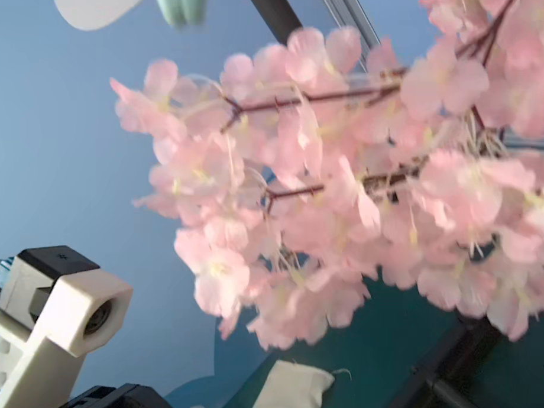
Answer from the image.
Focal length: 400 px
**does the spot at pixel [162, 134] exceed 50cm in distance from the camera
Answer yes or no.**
No.

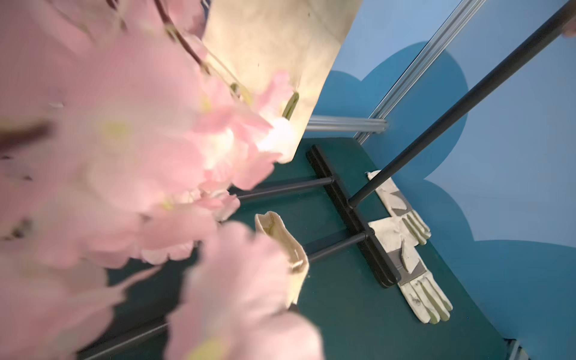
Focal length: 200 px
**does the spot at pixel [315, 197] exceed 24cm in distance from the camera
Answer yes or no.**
Yes.

